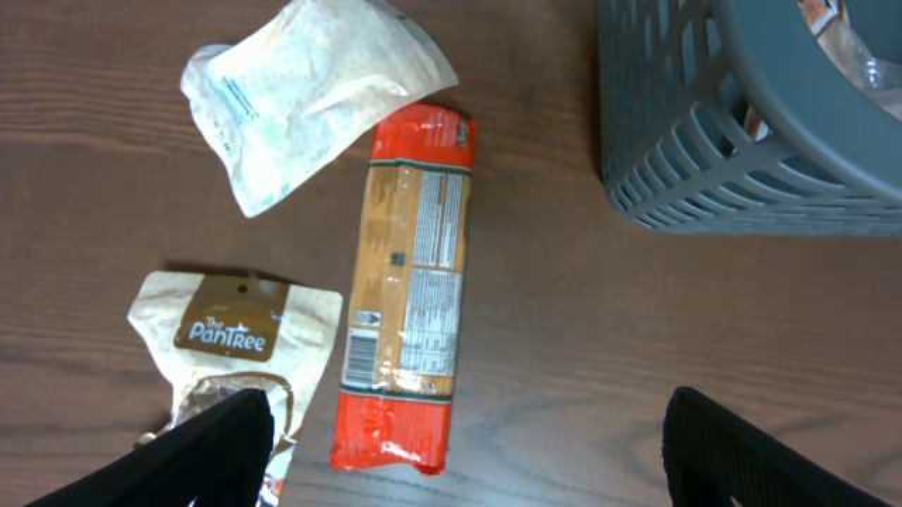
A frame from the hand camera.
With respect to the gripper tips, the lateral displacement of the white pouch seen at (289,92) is 13 cm left.
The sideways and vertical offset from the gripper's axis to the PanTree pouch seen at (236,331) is 17 cm left and 13 cm down.
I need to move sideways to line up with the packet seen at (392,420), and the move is 5 cm left.
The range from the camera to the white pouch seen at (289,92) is 37 cm.
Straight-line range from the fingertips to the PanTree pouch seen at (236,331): 30 cm.
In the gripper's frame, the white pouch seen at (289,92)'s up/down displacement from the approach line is 3 cm up.
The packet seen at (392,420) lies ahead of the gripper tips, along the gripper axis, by 18 cm.
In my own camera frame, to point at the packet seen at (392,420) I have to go down.
